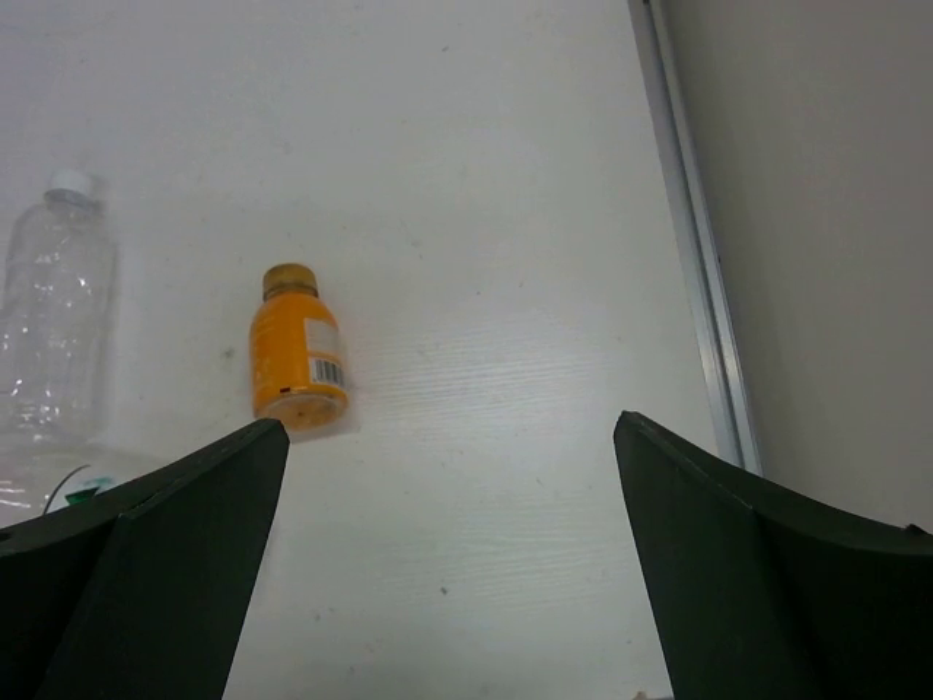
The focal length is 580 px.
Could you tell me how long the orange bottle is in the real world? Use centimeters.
12.3
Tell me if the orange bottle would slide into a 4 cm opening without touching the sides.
no
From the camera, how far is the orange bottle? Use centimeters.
36.4
